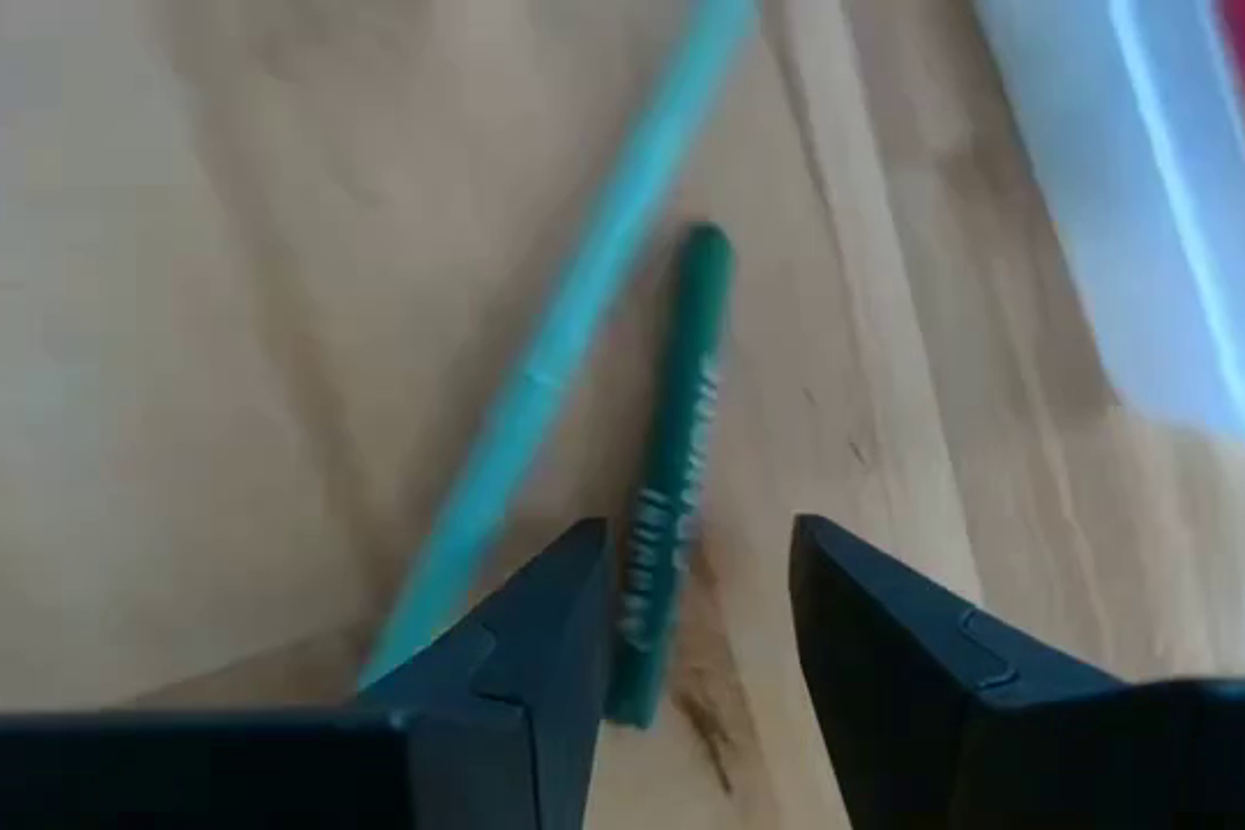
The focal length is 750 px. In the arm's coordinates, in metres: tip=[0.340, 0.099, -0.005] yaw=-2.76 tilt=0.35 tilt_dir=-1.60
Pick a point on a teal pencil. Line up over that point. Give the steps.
Teal pencil: pixel (547, 346)
Where the gripper would land: (697, 540)
Gap right in the image ≈ -0.022 m
Gap up in the image ≈ 0.028 m
Image right, in the arm's axes = (cos(yaw), sin(yaw)) = (cos(-2.76), sin(-2.76)) = (-0.928, -0.372)
Image up, in the arm's axes = (-sin(yaw), cos(yaw)) = (0.372, -0.928)
Move = gap right · image right + gap up · image up = -0.022 · (-0.928, -0.372) + 0.028 · (0.372, -0.928) = (0.031, -0.018) m
Goal = tip + move = (0.340, 0.099) + (0.031, -0.018) = (0.371, 0.081) m
Length of the move = √(0.031² + (-0.018)²) = 0.036 m
Lined up before moving (within 0.02 m)? 0.036 ≥ 0.02, so no
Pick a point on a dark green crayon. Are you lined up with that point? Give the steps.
Dark green crayon: pixel (669, 462)
Where the gripper would land: (697, 540)
Gap right in the image ≈ -0.005 m
Gap up in the image ≈ 0.012 m
Image right, in the arm's axes = (cos(yaw), sin(yaw)) = (cos(-2.76), sin(-2.76)) = (-0.928, -0.372)
Image up, in the arm's axes = (-sin(yaw), cos(yaw)) = (0.372, -0.928)
Move = gap right · image right + gap up · image up = -0.005 · (-0.928, -0.372) + 0.012 · (0.372, -0.928) = (0.009, -0.009) m
Goal = tip + move = (0.340, 0.099) + (0.009, -0.009) = (0.349, 0.090) m
Length of the move = √(0.009² + (-0.009)²) = 0.013 m
Lined up (within 0.02 m)? 0.013 < 0.02, so yes
